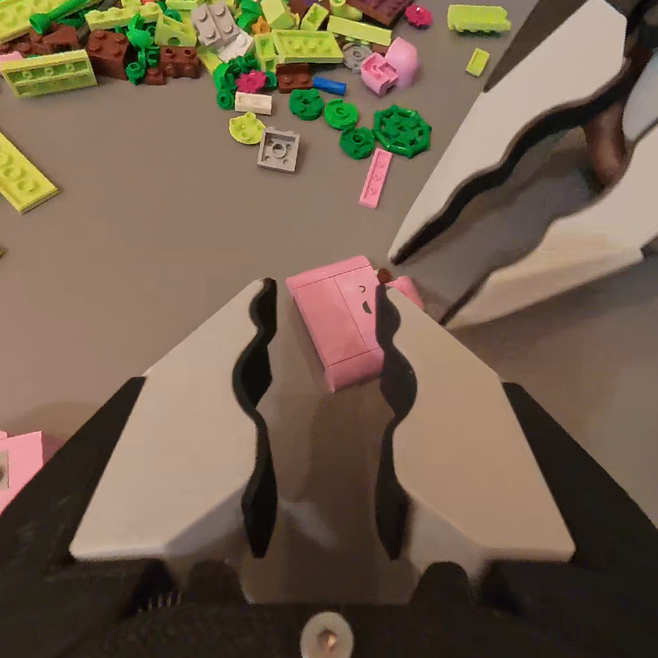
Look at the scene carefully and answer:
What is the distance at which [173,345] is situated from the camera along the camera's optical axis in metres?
0.163

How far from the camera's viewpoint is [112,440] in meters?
0.080

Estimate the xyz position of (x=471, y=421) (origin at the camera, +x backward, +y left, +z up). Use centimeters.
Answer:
(-8.4, -2.7, -1.7)

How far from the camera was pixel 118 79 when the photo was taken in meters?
0.203

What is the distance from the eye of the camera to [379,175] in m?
0.203

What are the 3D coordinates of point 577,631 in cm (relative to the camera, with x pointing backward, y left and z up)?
(-5.4, -3.0, -3.6)

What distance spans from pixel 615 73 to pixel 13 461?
203mm

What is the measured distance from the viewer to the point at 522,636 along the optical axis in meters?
0.050

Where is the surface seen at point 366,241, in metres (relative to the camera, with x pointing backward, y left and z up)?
(-0.193, -0.016, 0.037)

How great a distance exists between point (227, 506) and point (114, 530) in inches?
0.63

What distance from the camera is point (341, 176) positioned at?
203mm

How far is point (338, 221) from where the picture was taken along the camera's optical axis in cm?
19.4

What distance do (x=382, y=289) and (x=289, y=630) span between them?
0.102 meters

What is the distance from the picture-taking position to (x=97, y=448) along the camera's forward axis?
79 mm

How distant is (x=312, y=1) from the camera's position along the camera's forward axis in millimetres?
228

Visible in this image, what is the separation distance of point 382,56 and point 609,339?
170mm
